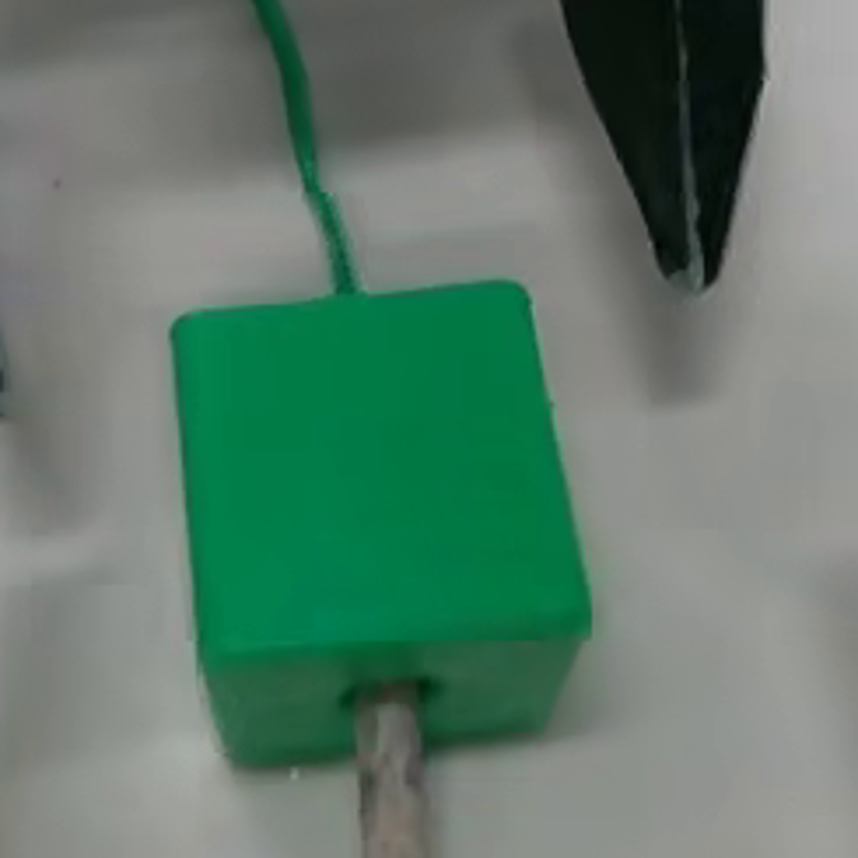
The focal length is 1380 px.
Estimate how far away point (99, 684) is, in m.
0.12
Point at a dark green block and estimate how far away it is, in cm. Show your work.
Pixel: (376, 492)
Edge pixels: (357, 295), (399, 678)
Apparent size = sqrt((399 - 357)**2 + (678 - 295)**2) = 385 px
Real size ~ 3.0 cm
Depth = focal length * real size / apparent size = 1380 * 3.0 / 385 = 10.8 cm
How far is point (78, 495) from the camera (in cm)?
13.3
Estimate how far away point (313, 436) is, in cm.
10.5
